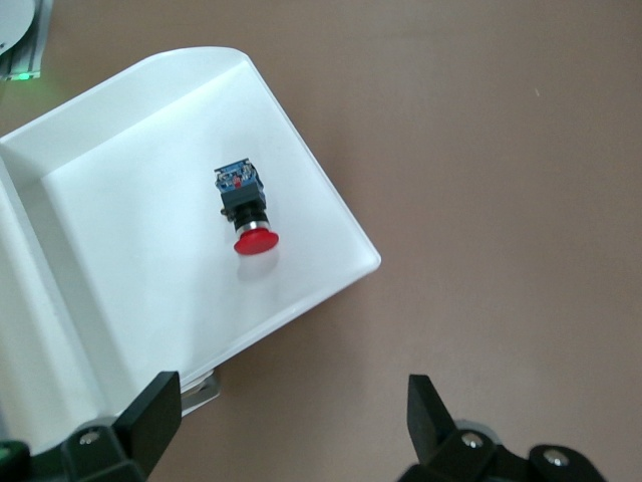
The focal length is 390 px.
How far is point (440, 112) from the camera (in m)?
0.51
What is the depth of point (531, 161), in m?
0.48
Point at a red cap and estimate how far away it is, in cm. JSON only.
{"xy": [255, 241], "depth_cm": 32.1}
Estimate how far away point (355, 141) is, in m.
0.52
